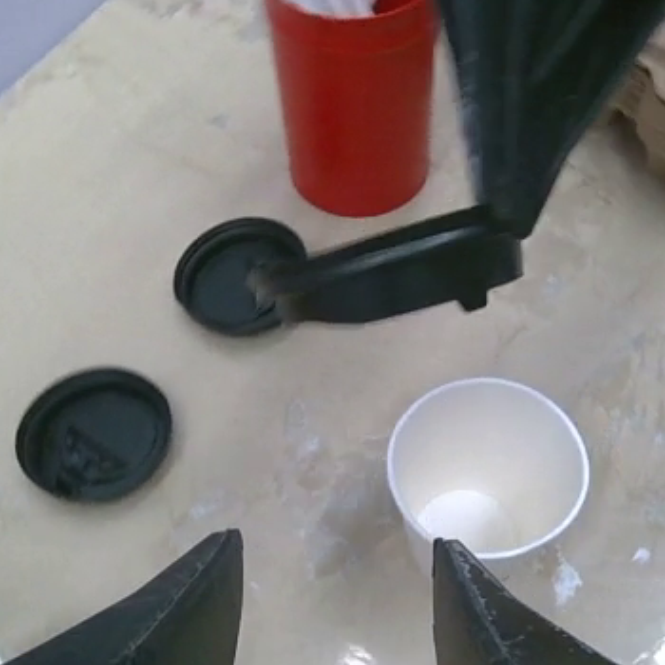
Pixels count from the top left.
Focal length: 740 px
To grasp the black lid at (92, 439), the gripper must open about 90 millimetres.
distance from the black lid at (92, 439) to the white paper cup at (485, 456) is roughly 240 millimetres
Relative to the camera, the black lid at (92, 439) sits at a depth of 452 millimetres.
